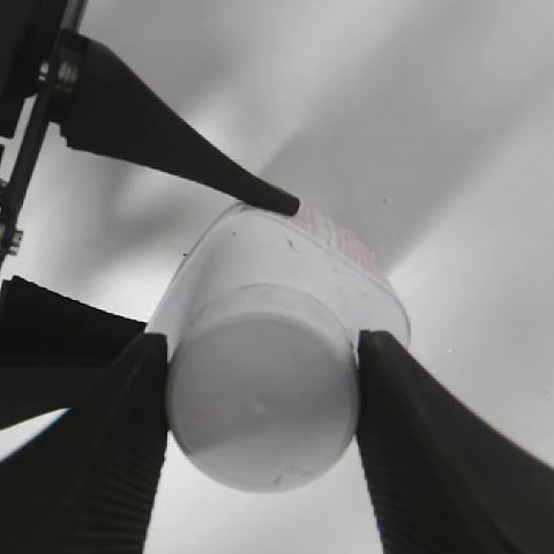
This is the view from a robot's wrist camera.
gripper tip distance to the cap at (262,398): 0.013 metres
